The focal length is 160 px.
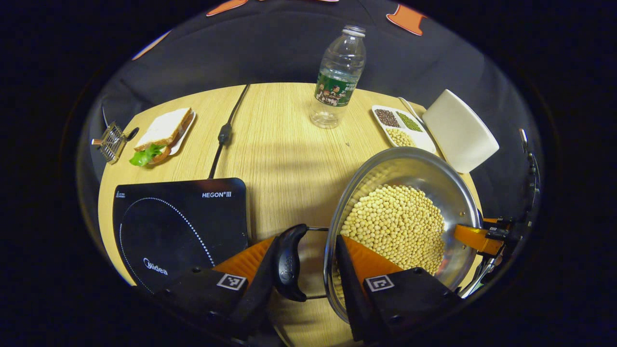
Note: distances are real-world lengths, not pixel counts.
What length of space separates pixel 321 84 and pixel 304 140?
0.110 metres

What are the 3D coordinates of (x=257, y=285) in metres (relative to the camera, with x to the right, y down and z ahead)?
(-0.028, 0.070, 0.063)

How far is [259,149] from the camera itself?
0.229 m

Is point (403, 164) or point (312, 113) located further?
point (312, 113)

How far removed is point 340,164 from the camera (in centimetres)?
23.5

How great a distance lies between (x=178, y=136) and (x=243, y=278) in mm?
275

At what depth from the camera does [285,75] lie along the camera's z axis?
351 mm

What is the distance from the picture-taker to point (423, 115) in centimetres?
35.4

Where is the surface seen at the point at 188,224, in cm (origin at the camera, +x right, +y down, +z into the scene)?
(-12.3, 5.6, 11.6)

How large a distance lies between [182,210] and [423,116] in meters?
0.615

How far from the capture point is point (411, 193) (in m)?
0.199

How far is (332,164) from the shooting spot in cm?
23.3

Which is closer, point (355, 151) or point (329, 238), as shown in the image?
point (329, 238)

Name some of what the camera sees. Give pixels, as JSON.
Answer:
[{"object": "steel pot", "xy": [453, 178]}]

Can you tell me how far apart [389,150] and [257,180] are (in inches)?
6.85

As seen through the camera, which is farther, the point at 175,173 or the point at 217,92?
the point at 217,92

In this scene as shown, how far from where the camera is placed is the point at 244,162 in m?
0.214

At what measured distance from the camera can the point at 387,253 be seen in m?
0.153
